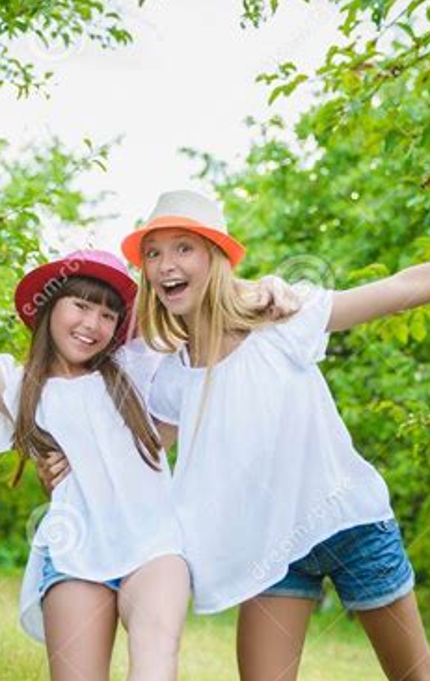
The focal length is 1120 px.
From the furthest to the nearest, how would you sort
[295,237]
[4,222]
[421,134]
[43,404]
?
1. [295,237]
2. [4,222]
3. [421,134]
4. [43,404]

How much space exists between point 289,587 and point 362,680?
6.42 m

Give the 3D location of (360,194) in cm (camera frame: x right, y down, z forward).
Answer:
(184, -184, 1441)

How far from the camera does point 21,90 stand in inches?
203

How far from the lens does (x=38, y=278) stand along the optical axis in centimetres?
334

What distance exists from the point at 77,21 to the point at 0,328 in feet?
4.43

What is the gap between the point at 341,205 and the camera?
14.1 meters

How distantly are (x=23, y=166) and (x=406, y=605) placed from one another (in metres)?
11.7

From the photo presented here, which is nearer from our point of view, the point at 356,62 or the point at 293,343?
the point at 293,343

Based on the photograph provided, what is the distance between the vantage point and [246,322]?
127 inches

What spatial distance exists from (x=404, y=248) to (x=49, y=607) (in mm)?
10949

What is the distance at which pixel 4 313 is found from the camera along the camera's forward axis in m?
4.80

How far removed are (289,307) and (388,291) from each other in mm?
283

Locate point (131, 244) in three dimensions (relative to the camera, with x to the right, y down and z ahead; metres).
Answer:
(-0.25, -0.28, 3.35)

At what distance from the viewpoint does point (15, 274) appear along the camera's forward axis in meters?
5.22

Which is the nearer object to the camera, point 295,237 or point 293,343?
point 293,343

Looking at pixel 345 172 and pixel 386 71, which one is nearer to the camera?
pixel 386 71

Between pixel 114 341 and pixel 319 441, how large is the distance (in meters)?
0.69

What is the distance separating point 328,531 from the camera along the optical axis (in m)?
3.09

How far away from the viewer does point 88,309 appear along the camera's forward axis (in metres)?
3.25

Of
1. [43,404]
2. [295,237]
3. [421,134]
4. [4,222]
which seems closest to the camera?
[43,404]

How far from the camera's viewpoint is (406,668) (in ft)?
10.8

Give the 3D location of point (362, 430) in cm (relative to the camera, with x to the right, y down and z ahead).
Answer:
(191, 118, 1452)
